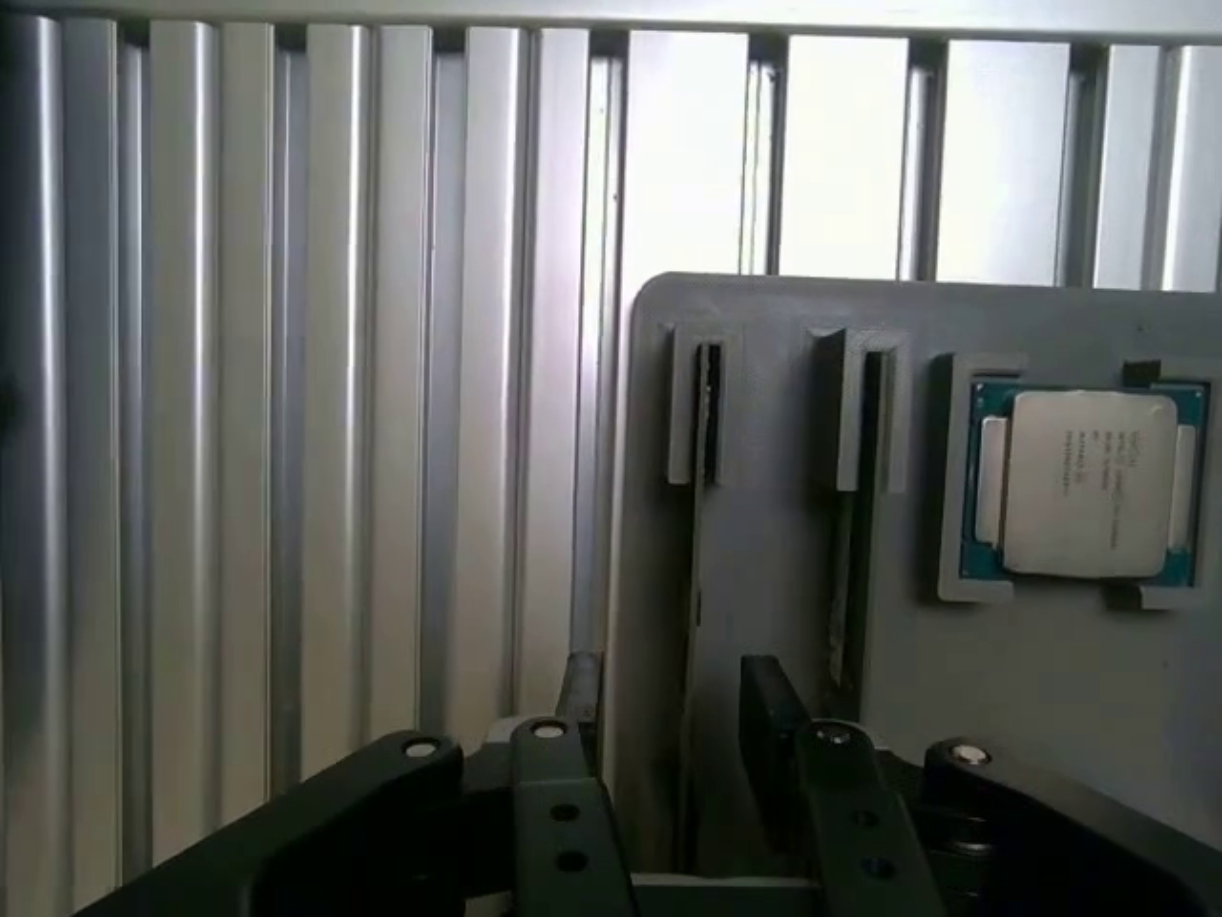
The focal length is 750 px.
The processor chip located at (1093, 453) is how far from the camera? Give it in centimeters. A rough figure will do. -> ~17 centimeters
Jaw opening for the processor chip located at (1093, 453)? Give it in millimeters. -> ~37 millimeters
